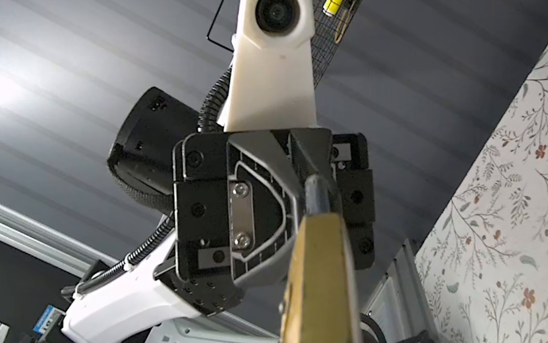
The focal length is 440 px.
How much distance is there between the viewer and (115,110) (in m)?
0.720

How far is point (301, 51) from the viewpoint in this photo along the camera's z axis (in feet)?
0.719

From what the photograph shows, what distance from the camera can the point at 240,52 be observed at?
21.8 cm

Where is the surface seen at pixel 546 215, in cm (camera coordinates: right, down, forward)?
(28.4, 4.2, 43.4)

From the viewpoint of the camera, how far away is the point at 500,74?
63.0cm

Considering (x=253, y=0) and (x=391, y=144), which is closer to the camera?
(x=253, y=0)

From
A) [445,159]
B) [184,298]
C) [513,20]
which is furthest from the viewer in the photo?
[445,159]

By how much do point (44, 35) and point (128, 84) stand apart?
0.137 metres

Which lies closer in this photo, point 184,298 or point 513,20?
point 184,298

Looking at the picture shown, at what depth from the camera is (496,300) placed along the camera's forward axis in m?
0.463

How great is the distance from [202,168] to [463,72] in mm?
552

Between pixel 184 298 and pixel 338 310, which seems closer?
pixel 338 310

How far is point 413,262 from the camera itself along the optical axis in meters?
0.692

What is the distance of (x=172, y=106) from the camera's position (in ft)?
0.974

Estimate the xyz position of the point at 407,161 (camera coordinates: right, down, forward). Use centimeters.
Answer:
(21.9, -1.7, 69.7)

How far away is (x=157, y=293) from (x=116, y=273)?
7.4 cm

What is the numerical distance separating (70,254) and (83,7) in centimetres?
38.9

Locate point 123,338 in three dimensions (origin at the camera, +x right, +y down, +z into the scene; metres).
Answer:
(-0.147, 0.153, 0.479)

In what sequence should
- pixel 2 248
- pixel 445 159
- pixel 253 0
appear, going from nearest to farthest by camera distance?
pixel 253 0 < pixel 445 159 < pixel 2 248

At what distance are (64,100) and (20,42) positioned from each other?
99 millimetres

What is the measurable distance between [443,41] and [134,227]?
57.9cm

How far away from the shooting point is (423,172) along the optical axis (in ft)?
2.295

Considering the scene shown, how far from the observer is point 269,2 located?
0.209 metres
